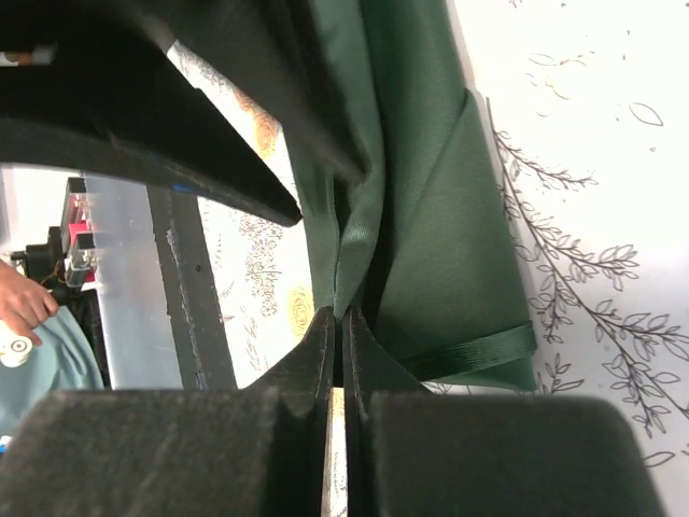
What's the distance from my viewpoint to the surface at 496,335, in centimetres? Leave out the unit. 12.6
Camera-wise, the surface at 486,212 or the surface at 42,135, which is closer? surface at 42,135
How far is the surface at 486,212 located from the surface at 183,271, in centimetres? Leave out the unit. 31.0
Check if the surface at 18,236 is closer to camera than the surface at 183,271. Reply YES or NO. NO.
